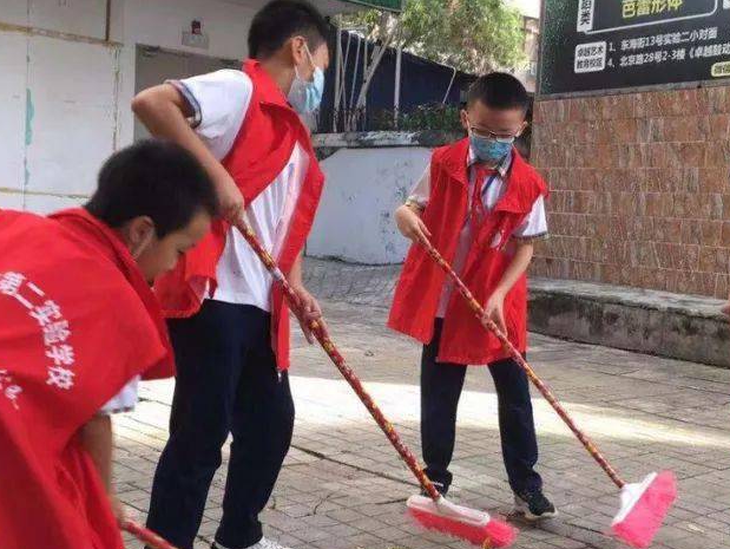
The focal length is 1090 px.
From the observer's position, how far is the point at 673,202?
9420mm

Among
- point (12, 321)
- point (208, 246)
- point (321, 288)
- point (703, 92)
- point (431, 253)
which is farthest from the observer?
point (321, 288)

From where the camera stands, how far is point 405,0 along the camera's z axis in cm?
1515

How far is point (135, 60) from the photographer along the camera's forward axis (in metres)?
13.2

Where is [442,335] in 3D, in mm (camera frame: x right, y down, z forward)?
(304, 240, 4225)

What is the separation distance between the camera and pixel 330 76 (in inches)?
656

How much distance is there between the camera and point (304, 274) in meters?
13.5

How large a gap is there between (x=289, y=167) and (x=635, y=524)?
5.65 feet

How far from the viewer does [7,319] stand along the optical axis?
6.60 feet

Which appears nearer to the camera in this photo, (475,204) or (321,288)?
(475,204)

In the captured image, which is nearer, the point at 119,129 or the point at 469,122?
the point at 469,122

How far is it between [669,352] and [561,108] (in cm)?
306

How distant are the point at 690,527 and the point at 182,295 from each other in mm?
2325

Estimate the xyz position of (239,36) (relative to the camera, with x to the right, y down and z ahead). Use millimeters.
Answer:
(-1540, -2951, 13782)

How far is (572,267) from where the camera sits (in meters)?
10.4

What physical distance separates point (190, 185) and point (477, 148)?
2150 millimetres

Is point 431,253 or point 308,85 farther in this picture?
point 431,253

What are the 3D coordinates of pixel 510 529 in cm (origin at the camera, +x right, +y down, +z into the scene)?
(49, 87, 364)

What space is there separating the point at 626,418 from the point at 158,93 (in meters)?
4.13

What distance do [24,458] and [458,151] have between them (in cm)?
268

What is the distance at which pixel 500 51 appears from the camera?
16.2 m

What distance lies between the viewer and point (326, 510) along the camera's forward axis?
4231 mm

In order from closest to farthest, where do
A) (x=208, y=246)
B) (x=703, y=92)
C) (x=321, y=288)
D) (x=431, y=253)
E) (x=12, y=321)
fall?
(x=12, y=321), (x=208, y=246), (x=431, y=253), (x=703, y=92), (x=321, y=288)
